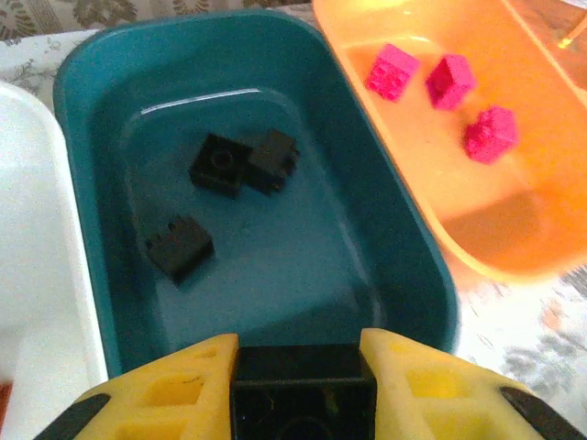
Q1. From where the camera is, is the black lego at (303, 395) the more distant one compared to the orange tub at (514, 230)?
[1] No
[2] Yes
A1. [1]

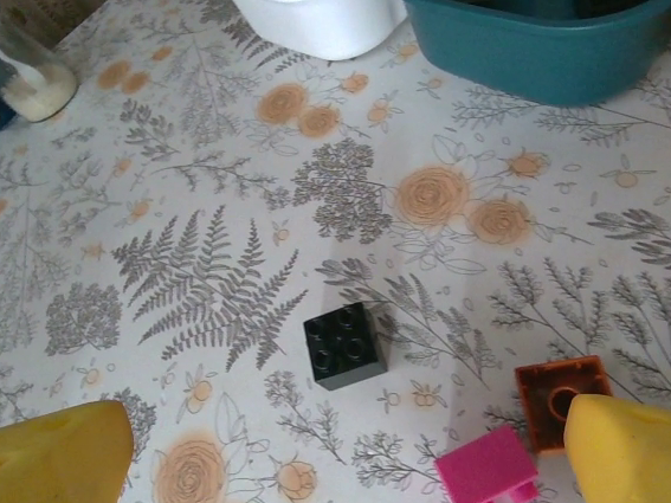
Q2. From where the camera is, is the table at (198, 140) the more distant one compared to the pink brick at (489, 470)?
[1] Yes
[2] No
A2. [1]

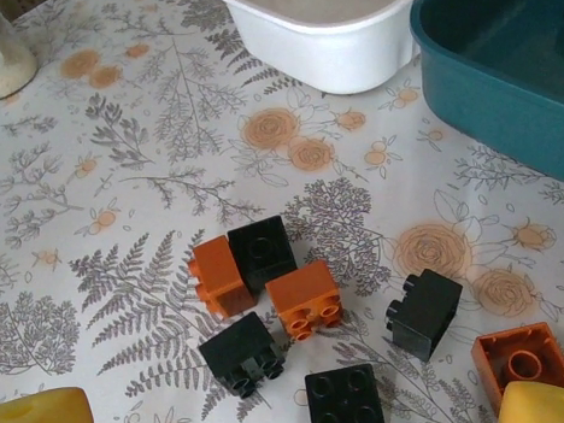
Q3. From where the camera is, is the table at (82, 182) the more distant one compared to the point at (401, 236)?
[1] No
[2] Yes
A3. [2]

